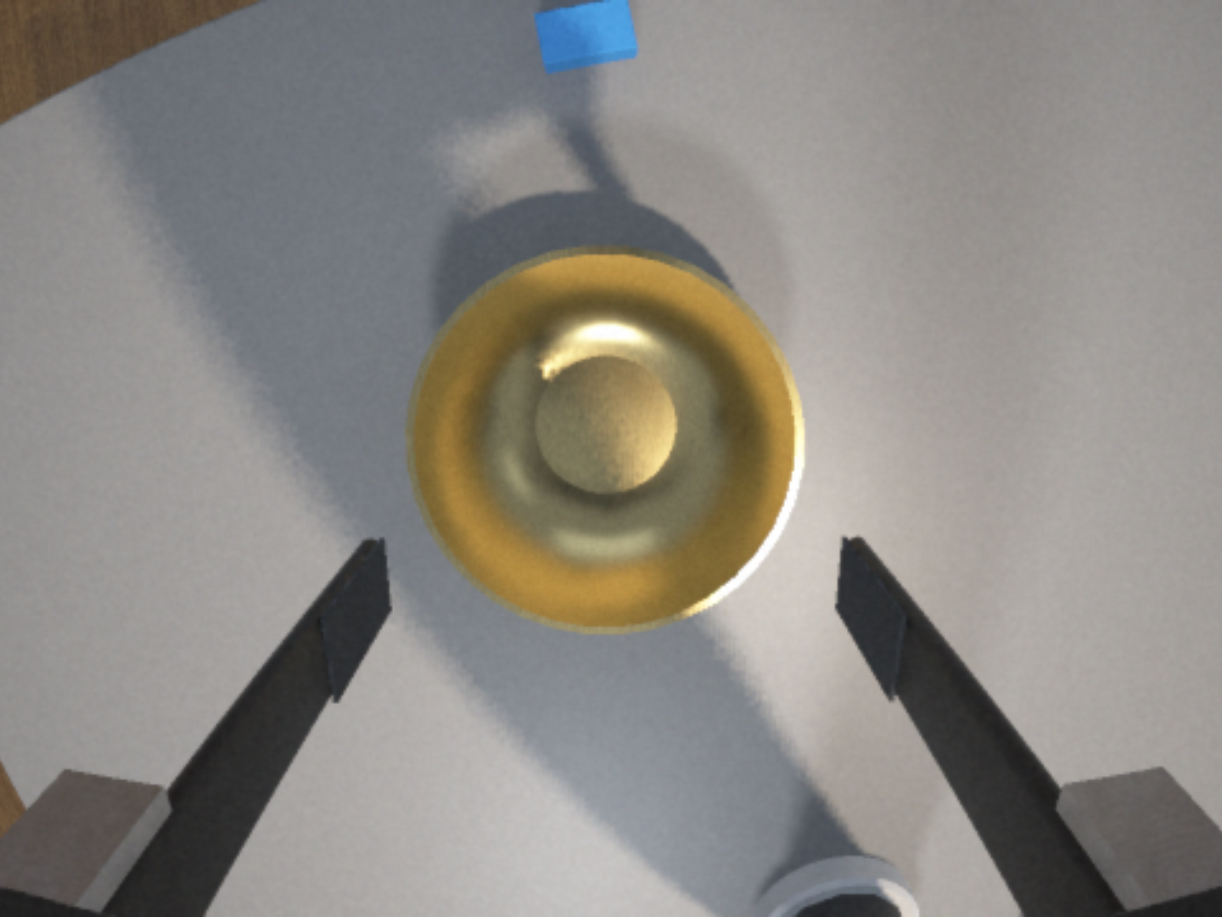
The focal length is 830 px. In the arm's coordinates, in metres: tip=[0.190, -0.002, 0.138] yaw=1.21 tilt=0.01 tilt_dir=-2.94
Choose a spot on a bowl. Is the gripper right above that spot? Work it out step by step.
Bowl: at (604, 439)
Spot straight below the gripper: (614, 425)
Offset right in the image ≈ -0.005 m
Offset up in the image ≈ -0.005 m
Image right, in the arm's axes = (cos(yaw), sin(yaw)) = (cos(1.21), sin(1.21)) = (0.353, 0.936)
Image up, in the arm's axes = (-sin(yaw), cos(yaw)) = (-0.936, 0.353)
Move = offset right × image right + offset up × image up = -0.005 × (0.353, 0.936) + (-0.005) × (-0.936, 0.353) = (0.003, -0.006) m
Target = tip + move = (0.190, -0.002) + (0.003, -0.006) = (0.193, -0.008) m
Distance to move = √(0.003² + (-0.006)²) = 0.007 m
Lined up (within 0.02 m)? 0.007 < 0.02, so yes
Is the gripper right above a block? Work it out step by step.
Block: at (586, 34)
Spot straight below the gripper: (614, 425)
Offset right in the image ≈ -0.009 m
Offset up in the image ≈ 0.149 m
Image right, in the arm's axes = (cos(yaw), sin(yaw)) = (cos(1.21), sin(1.21)) = (0.353, 0.936)
Image up, in the arm's axes = (-sin(yaw), cos(yaw)) = (-0.936, 0.353)
Move = offset right × image right + offset up × image up = -0.009 × (0.353, 0.936) + 0.149 × (-0.936, 0.353) = (-0.143, 0.044) m
Target = tip + move = (0.190, -0.002) + (-0.143, 0.044) = (0.047, 0.042) m
Distance to move = √((-0.143)² + 0.044²) = 0.150 m
Lined up (within 0.02 m)? 0.150 ≥ 0.02, so no
